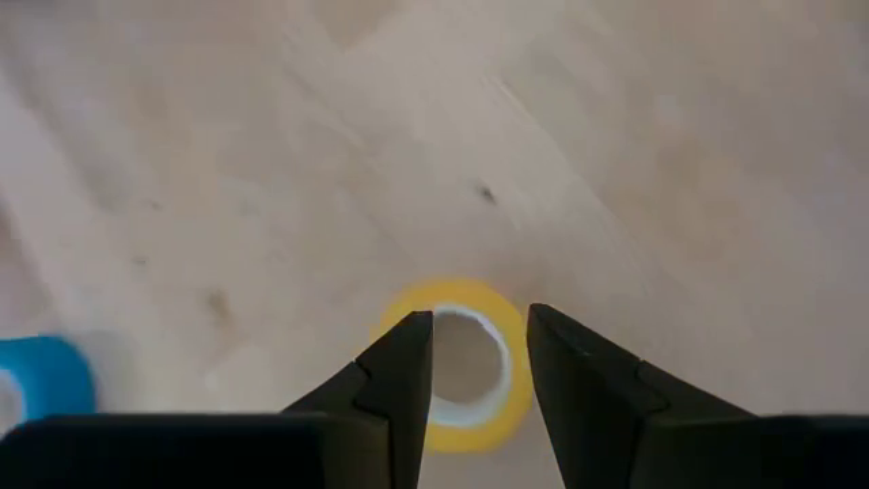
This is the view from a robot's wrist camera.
Is your hand currently to the left of the blue tape roll at x=44, y=364? (Y/N)
Answer: N
Determine if the blue tape roll at x=44, y=364 sits right or left of the yellow tape roll at x=471, y=427 in the picture.
Answer: left
